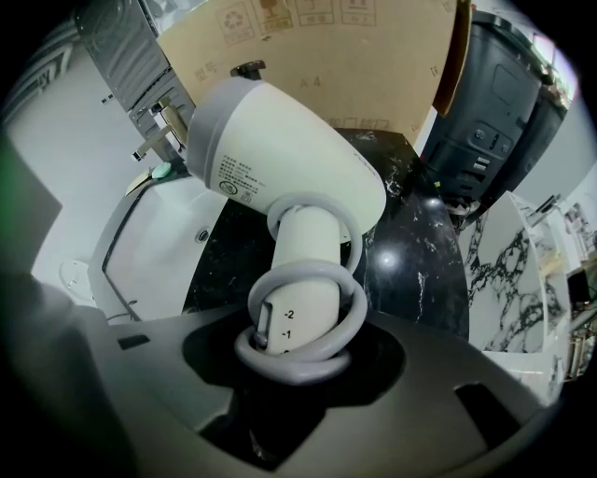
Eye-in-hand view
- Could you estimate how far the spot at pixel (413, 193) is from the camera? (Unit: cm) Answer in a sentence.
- In this image, the depth of the spot at pixel (413, 193) is roughly 14.1 cm.
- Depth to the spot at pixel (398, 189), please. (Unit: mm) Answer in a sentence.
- The estimated depth of the spot at pixel (398, 189) from the camera is 148 mm.
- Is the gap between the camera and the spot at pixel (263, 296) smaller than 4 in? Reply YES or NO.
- YES.
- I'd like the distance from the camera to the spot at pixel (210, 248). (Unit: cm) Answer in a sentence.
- The spot at pixel (210, 248) is at a depth of 15.2 cm.
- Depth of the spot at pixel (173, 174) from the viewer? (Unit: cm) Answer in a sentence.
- The spot at pixel (173, 174) has a depth from the camera of 30.8 cm.
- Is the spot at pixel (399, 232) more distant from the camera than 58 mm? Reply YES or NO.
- YES.
